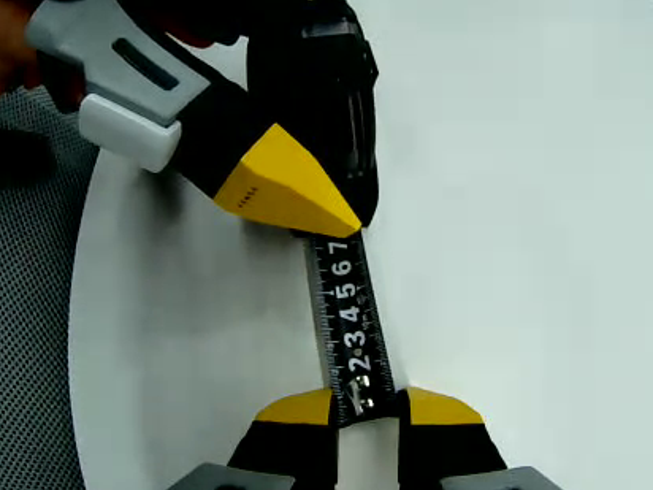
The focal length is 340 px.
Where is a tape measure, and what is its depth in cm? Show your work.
Position in the image: (346, 317)
Edge pixels: (317, 333), (377, 320)
Size in pixels = sqrt((377 - 317)^2 + (333 - 320)^2) = 61 px
True size: about 2.2 cm
Distance from the camera = focal length * true size / size in pixels = 340 * 2.2 / 61 = 12.3 cm
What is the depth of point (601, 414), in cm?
11.2
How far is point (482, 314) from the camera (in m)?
0.138
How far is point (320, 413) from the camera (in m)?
0.084
